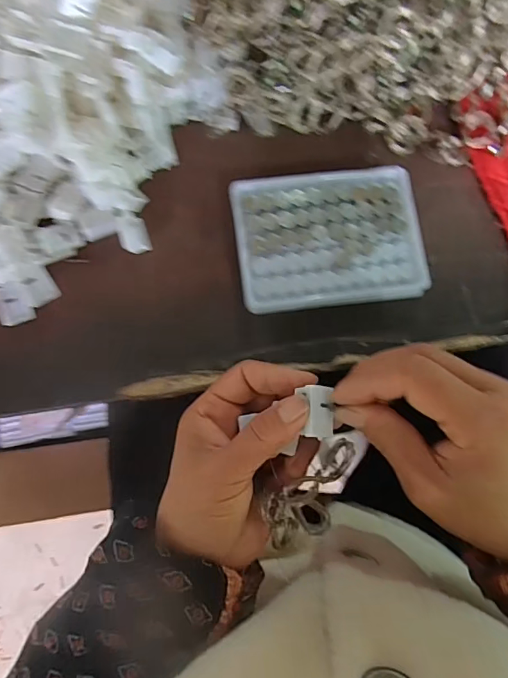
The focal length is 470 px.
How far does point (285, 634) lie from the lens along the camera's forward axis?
240 millimetres

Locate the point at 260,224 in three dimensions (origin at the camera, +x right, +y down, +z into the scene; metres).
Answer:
(0.004, -0.082, 0.339)

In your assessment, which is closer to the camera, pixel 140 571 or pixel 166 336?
pixel 140 571

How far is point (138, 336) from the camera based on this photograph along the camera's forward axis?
35.3 centimetres

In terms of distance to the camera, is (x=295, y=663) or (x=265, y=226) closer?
(x=295, y=663)

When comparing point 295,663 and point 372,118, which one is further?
point 372,118

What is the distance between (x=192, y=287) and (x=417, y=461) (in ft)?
0.669

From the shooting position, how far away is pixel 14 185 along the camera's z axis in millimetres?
335

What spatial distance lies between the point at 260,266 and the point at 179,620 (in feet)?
0.726

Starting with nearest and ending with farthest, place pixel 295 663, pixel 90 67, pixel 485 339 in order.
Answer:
pixel 295 663
pixel 90 67
pixel 485 339

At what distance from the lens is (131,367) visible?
34.9cm

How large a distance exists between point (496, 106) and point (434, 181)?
0.248 feet

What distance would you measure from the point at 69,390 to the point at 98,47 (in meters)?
0.232

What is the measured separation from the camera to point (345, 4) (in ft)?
0.989

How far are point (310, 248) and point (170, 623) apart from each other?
246 mm

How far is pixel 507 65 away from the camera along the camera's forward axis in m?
0.379

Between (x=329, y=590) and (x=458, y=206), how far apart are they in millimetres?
297

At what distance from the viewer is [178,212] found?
35.7 centimetres

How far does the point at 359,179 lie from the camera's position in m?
0.350

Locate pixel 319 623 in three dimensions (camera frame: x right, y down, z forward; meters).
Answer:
(0.034, 0.145, 0.241)

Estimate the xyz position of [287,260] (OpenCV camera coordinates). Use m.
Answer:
(0.024, -0.055, 0.336)

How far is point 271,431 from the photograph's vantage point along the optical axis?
9.35 inches

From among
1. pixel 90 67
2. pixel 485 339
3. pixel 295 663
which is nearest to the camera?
pixel 295 663
